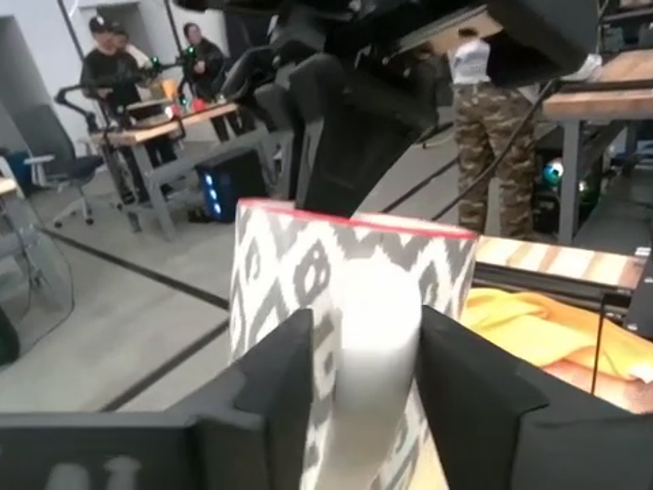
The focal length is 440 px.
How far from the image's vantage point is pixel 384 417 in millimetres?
101

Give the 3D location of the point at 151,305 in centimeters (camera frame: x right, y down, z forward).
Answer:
(-99.4, 34.4, 247.7)

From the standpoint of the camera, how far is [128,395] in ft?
6.041

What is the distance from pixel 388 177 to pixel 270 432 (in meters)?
3.541

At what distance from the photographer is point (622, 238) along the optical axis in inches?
70.22

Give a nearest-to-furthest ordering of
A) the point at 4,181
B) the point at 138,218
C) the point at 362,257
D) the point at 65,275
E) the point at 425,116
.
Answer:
the point at 362,257
the point at 425,116
the point at 4,181
the point at 65,275
the point at 138,218

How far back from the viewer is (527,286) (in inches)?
24.25

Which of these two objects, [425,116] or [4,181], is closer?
[425,116]

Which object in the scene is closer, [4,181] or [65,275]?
[4,181]

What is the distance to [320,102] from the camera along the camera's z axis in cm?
16.8

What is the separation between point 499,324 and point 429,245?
46.9 cm

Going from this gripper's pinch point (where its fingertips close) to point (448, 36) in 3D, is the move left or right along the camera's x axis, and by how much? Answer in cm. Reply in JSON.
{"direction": "right", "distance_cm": 3.2}

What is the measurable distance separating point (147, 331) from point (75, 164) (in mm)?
2353

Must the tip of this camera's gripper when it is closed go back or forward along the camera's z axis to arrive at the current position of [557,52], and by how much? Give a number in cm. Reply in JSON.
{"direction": "forward", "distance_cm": 2.1}

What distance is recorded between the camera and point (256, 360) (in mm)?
76

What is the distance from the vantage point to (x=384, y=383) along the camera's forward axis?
0.097 metres

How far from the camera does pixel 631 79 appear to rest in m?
1.522

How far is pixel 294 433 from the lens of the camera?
7.6cm

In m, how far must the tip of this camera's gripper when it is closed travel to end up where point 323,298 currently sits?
0.013

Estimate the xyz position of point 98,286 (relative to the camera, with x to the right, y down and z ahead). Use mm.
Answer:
(-1481, 269, 2820)

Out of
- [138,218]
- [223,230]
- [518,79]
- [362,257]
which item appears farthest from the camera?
[138,218]

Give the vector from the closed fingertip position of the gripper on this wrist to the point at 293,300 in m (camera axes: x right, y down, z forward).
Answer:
(-0.018, -0.005, 0.014)

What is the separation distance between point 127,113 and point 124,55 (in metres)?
0.483

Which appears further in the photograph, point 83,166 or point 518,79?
point 83,166

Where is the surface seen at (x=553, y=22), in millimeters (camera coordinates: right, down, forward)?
(62, -61, 121)

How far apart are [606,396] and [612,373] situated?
3.3 centimetres

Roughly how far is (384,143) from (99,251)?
3.622 meters
